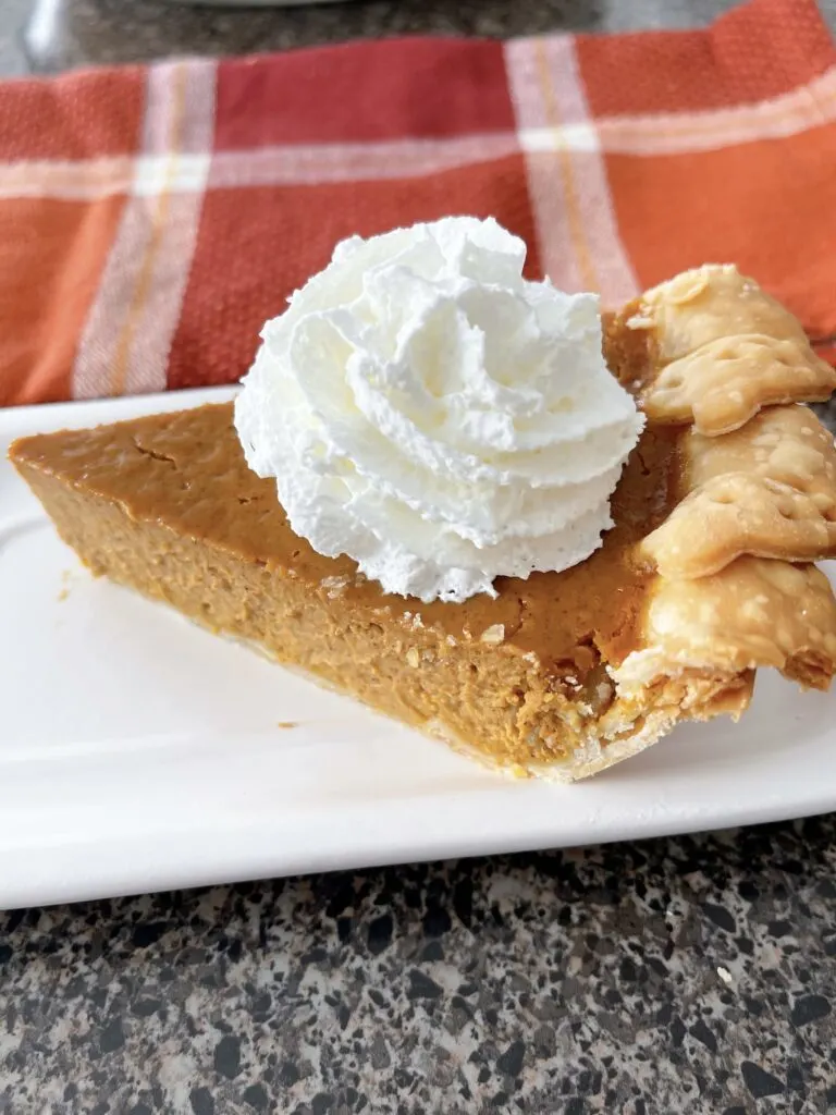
Pixel [89, 558] or the whipped cream swirl: which one is farther away from the camera?
Answer:
Pixel [89, 558] is more distant.
Need depth of pixel [696, 433] from the camera.
Answer:
Around 8.6in.
Report the point-to-point distance between the whipped cream swirl at pixel [439, 412] and pixel [639, 622].
Answer:
Around 1.7in.
